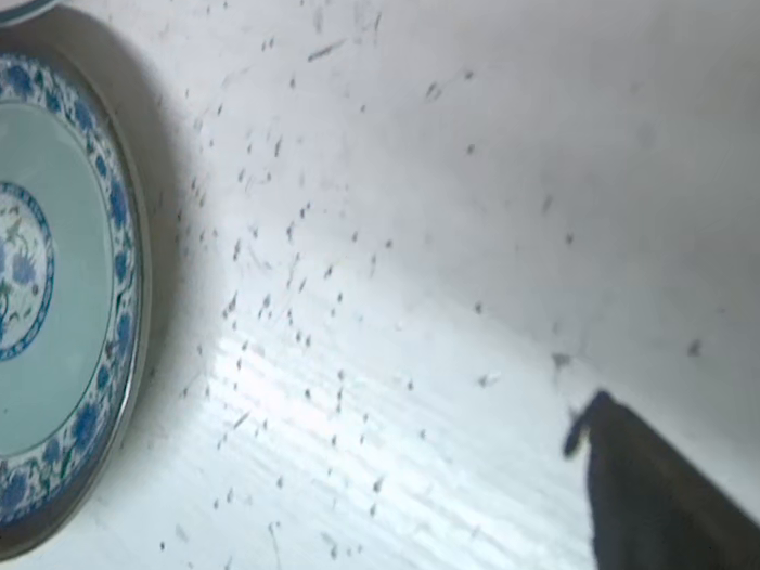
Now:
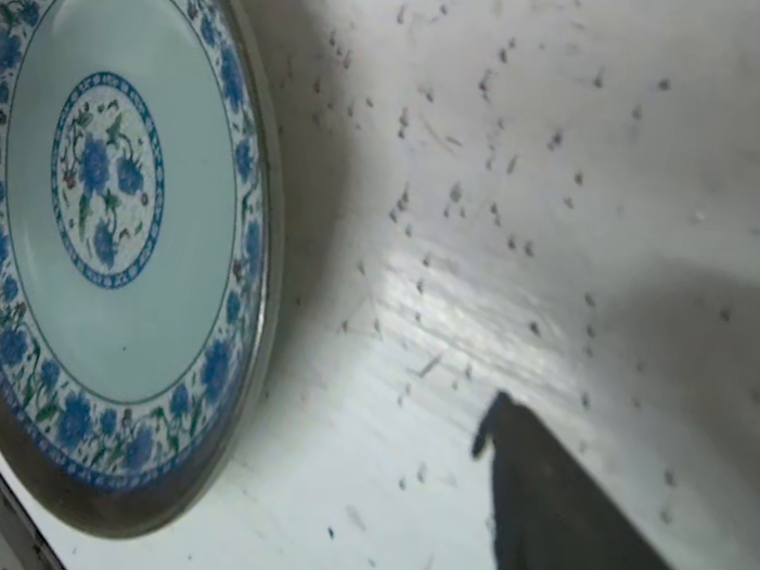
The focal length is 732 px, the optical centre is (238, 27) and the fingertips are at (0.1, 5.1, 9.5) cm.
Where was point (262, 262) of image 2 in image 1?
[131, 344]
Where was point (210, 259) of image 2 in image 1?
[87, 340]
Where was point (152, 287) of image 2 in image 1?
[34, 360]
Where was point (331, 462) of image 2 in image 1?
[165, 493]
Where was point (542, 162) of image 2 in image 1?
[319, 285]
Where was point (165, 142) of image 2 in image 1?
[57, 245]
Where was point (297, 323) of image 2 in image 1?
[150, 390]
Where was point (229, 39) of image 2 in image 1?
[118, 174]
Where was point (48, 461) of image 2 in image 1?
out of view
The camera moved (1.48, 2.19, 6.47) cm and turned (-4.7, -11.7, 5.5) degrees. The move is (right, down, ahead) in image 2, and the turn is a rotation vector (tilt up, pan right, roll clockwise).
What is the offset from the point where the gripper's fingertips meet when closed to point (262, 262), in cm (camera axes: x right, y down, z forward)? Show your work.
Same point in image 1: (131, 344)
Lens distortion: small, but non-square pixels can throw off triangulation
Estimated depth ≈ 14.4 cm
Right of the camera ≈ 0.5 cm
Down from the camera ≈ 4.3 cm
Offset = (right, down, depth) - fingertips = (0.5, 4.3, 14.4) - (0.1, 5.1, 9.5) = (0.4, -0.8, 4.9) cm
Would closing now pinch that exact spot? no
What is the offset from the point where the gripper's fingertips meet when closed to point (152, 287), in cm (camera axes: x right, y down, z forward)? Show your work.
Same point in image 1: (34, 360)
Lens distortion: small
Corrected for the turn = (34, 360) rotated by (4.7, 11.7, -5.5) degrees = (220, 291)
Shift in x = 220 - 152 = 68 px
Pixels from centre = 220 - 238 = -18 px
Depth = (focal length × move right - pixels from centre × move ahead) / shift = (732 × 1.48 - (-18) × 6.47) / 68 = (1083.36 - (-116.46)) / 68 = 1199.82 / 68 = 17.6 cm
Right of the camera ≈ -2.1 cm
Down from the camera ≈ 5.8 cm
Offset = (right, down, depth) - fingertips = (-2.1, 5.8, 17.6) - (0.1, 5.1, 9.5) = (-2.2, 0.7, 8.1) cm
Would closing now pinch that exact spot? no
